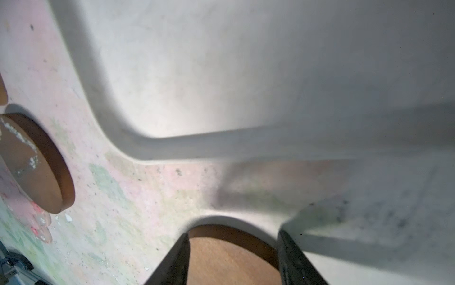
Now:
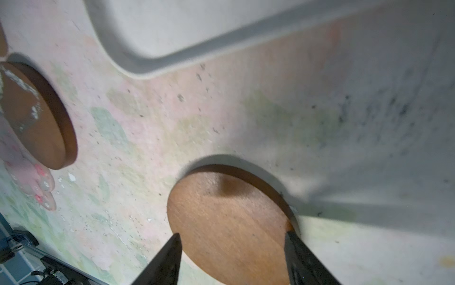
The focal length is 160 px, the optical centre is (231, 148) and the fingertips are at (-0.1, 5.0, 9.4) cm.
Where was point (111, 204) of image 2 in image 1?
[107, 248]
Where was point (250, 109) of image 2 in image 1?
[248, 194]
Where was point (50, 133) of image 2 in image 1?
[47, 182]
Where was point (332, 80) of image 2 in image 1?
[329, 185]
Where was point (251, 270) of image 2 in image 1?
out of view
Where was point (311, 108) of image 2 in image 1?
[309, 204]
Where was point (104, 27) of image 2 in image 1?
[102, 108]
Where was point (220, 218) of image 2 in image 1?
out of view
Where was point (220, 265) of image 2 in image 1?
out of view
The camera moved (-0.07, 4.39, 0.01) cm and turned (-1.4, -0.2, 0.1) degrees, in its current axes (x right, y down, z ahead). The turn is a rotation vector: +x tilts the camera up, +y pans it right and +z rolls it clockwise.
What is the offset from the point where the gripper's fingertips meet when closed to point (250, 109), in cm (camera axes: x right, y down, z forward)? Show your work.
Same point in image 1: (248, 194)
Lens distortion: small
With the camera's turn undone = (248, 194) rotated by (1.4, 0.2, -0.1) degrees = (249, 190)
Shift in y = 190 - 109 = 81 px
Pixels from centre = 190 - 148 = 42 px
Depth = (focal length · move down - pixels from centre · move ahead) / shift = (160 · 4.39 - 42 · 0.01) / 81 = (702.4 - 0.42) / 81 = 701.98 / 81 = 8.7 cm
Right of the camera = (x - centre x) · depth / focal length = (250 - 231) · 8.7 / 160 = 1.0 cm
Down from the camera = (y - centre y) · depth / focal length = (109 - 148) · 8.7 / 160 = -2.1 cm
From the fingertips = (right, down, depth) - fingertips = (1.0, -2.1, 8.7) - (-0.1, 5.0, 9.4) = (1.1, -7.1, -0.7) cm
If I closed now, would that point be between the fingertips? no
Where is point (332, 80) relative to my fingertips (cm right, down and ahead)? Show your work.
Same point in image 1: (329, 185)
Lens distortion: small
With the camera's turn undone = (329, 185) rotated by (1.4, 0.2, -0.1) degrees = (329, 181)
Shift in y = 181 - 80 = 101 px
Pixels from centre = 181 - 148 = 33 px
Depth = (focal length · move down - pixels from centre · move ahead) / shift = (160 · 4.39 - 33 · 0.01) / 101 = (702.4 - 0.33) / 101 = 702.07 / 101 = 7.0 cm
Right of the camera ≈ 4.4 cm
Down from the camera ≈ -2.8 cm
From the fingertips = (right, down, depth) - fingertips = (4.4, -2.8, 7.0) - (-0.1, 5.0, 9.4) = (4.5, -7.8, -2.4) cm
If I closed now, would that point be between the fingertips? no
